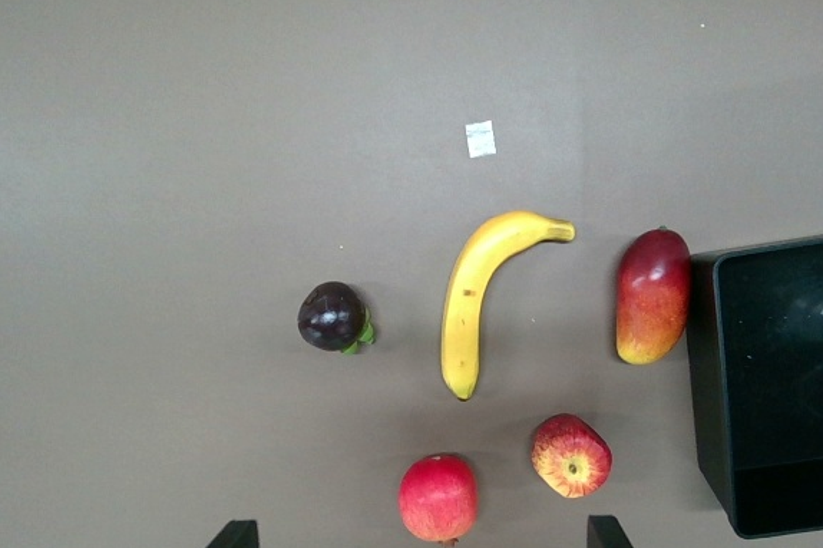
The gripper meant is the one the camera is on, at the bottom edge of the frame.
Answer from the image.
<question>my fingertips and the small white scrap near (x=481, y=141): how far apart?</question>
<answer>407 millimeters.</answer>
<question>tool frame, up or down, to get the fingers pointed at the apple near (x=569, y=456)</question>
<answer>Down.</answer>
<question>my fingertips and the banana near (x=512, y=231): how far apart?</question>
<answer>358 millimeters.</answer>
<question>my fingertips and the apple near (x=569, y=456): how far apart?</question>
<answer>346 millimeters.</answer>
